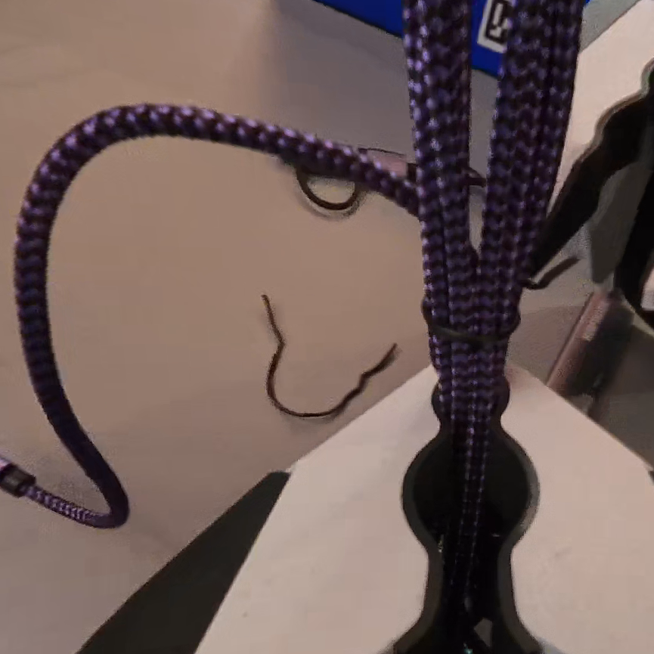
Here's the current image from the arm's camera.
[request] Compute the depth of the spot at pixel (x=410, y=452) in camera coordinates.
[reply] 9.6 cm
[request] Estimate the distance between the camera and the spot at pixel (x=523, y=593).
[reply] 6.7 cm
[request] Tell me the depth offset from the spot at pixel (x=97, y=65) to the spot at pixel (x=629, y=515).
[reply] -24.5 cm
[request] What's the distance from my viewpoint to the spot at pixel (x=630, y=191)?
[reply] 15.9 cm
